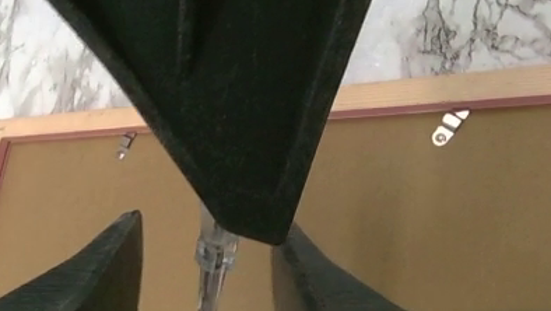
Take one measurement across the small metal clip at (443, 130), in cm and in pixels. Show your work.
Actual size ≈ 2.1 cm
Edge pixels: (434, 144), (460, 109)
Size in the image = sqrt((460 - 434)^2 + (144 - 109)^2) = 44 px
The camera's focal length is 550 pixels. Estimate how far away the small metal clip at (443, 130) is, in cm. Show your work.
Distance = focal length * actual size / size in the image = 550 * 2.1 / 44 = 26.2 cm
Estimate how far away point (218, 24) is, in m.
0.080
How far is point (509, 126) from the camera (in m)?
0.255
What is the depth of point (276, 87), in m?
0.084
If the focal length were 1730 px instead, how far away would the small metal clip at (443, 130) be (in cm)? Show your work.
Distance = focal length * actual size / size in the image = 1730 * 2.1 / 44 = 82.6 cm
